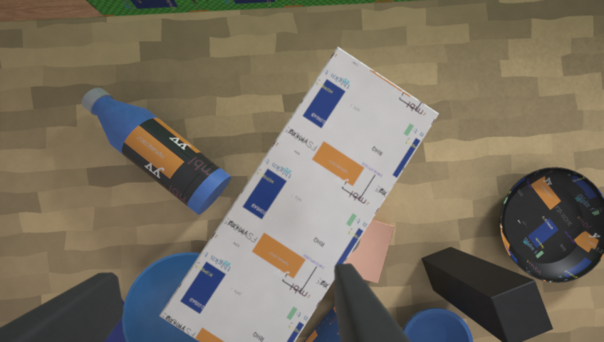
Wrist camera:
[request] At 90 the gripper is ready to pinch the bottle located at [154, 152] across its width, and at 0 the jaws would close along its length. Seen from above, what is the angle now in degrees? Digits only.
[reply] 41
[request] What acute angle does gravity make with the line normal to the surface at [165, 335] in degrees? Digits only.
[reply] 40
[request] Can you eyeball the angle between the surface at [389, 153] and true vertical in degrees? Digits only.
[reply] 90
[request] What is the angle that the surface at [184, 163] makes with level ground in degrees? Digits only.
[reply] 23
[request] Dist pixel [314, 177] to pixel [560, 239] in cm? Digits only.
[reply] 42.3
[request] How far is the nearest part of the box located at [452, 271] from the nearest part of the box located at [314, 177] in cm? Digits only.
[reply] 15.1
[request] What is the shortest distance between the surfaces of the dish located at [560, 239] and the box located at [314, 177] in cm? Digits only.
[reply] 19.8
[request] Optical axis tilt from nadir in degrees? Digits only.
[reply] 3
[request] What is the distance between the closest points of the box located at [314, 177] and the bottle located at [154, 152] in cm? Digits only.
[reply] 4.5
